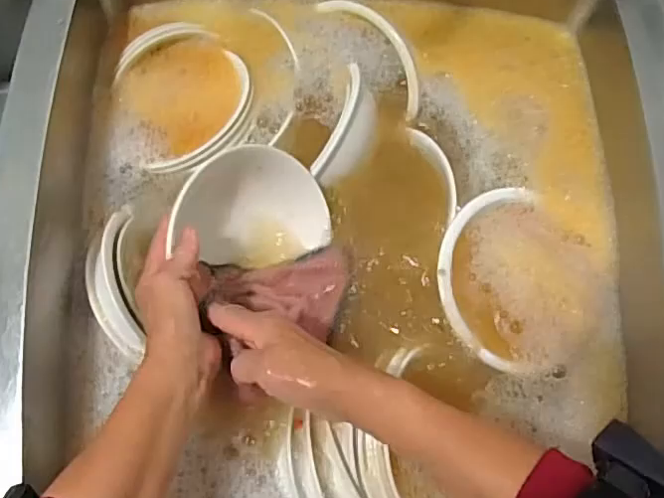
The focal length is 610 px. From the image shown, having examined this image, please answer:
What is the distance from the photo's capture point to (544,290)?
54.9cm

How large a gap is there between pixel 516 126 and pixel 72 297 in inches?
17.85

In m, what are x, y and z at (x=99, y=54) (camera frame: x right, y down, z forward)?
(-0.238, -0.215, 0.589)

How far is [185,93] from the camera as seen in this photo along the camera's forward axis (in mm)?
586

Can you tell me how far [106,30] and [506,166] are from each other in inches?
17.14

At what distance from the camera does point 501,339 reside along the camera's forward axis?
1.758 ft

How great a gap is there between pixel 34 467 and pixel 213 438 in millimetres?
154

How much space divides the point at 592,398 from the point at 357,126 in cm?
34.3

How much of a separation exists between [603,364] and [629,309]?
5.9 centimetres

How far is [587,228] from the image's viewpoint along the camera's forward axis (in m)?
0.57

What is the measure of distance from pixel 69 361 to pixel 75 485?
197 millimetres

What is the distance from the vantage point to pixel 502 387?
523mm

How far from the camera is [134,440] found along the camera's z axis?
359mm

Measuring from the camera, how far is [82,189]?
0.55 metres

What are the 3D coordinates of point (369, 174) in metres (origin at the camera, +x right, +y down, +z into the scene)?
(0.035, -0.072, 0.588)

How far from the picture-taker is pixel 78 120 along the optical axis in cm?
55.7

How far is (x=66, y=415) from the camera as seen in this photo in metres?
0.49

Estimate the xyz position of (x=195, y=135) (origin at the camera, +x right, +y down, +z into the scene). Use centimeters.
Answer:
(-13.0, -11.3, 57.5)
